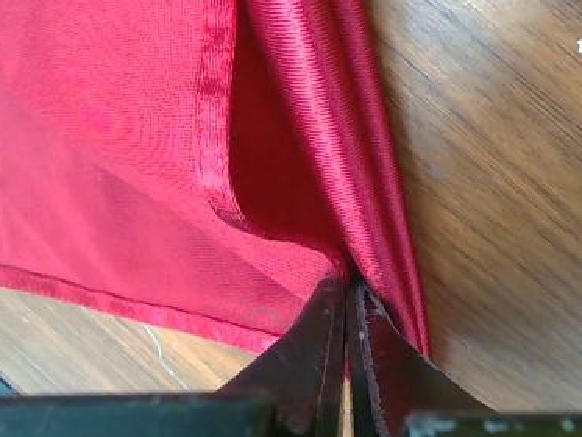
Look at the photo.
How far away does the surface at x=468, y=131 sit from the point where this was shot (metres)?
around 0.113 m

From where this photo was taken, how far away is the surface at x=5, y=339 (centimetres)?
around 31.2 cm

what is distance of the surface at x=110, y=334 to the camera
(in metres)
around 0.245 m

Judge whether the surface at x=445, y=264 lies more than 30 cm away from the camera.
no

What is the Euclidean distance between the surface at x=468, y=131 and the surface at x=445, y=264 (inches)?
around 1.3 in

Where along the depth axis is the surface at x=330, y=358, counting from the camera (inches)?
around 3.8 in

